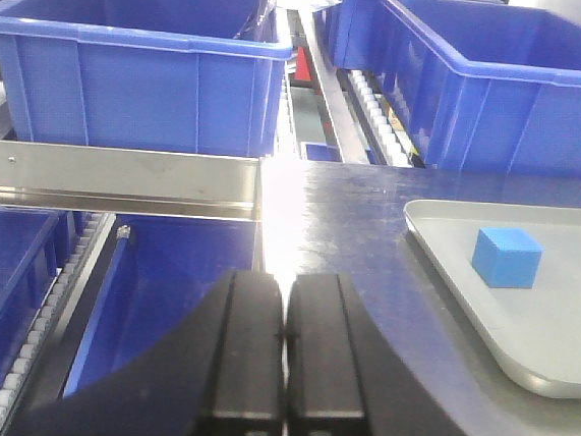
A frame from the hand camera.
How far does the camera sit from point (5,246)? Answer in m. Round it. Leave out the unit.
1.09

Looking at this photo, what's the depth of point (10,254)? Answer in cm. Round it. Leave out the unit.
110

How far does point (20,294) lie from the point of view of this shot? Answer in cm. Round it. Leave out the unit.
101

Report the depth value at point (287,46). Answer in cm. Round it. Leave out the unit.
56

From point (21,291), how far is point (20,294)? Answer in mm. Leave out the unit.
7

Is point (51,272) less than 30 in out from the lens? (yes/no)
No

